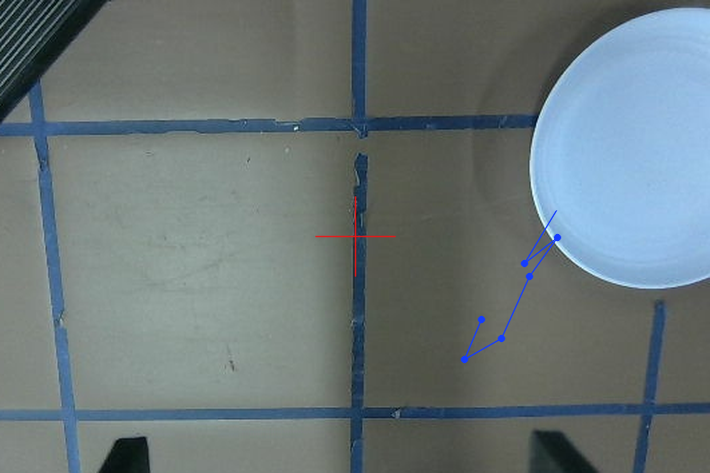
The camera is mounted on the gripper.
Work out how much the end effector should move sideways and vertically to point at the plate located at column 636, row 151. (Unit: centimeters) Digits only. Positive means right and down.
+24.7, -7.9
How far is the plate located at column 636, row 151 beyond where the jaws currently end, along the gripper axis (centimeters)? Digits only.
31.4
